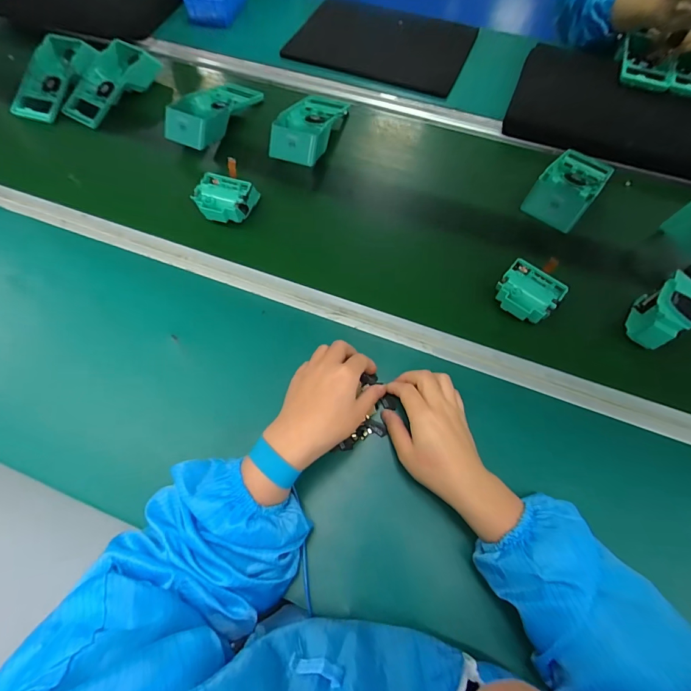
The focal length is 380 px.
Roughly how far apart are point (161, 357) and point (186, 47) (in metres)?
0.710

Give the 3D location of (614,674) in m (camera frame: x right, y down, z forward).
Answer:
(0.206, 0.252, 0.290)

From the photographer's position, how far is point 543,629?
0.320m

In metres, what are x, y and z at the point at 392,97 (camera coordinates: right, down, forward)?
(0.086, -0.452, 0.680)

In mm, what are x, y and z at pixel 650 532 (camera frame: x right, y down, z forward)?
(383, 235, 472)

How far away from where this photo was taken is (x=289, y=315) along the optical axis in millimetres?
496

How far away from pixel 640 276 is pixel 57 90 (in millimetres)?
984

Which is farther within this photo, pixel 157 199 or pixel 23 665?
pixel 157 199

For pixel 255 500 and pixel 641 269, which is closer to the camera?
pixel 255 500

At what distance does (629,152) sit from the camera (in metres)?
0.629

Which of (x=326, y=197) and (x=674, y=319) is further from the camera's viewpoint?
(x=326, y=197)

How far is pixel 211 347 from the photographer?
0.486 meters

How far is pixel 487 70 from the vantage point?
0.692 m

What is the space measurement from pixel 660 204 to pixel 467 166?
263 millimetres

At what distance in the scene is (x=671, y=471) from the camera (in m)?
0.437

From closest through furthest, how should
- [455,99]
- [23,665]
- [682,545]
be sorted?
1. [23,665]
2. [682,545]
3. [455,99]

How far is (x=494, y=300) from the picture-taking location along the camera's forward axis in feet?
1.628

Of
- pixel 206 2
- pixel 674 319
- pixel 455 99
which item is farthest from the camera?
pixel 206 2

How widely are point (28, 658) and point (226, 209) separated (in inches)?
19.22

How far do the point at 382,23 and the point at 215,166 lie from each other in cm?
46.5

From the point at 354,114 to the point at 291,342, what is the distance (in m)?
0.449

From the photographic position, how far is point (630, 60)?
0.637 metres

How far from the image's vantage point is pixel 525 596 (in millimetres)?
328
